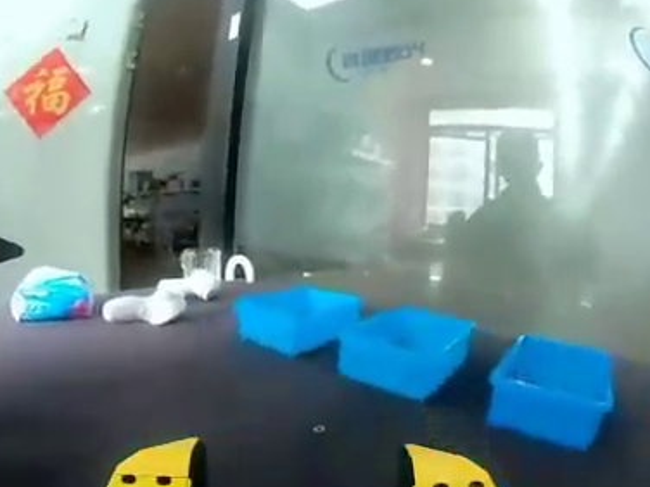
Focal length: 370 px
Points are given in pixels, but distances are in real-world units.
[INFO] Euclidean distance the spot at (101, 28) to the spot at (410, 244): 1.78 metres
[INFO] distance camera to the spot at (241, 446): 0.24 metres
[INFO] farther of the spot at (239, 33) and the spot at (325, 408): the spot at (239, 33)
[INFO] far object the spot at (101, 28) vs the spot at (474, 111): the spot at (101, 28)
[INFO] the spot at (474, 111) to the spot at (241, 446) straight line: 0.63 metres
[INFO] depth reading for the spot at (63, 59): 1.24 metres
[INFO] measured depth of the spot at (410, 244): 0.69 metres
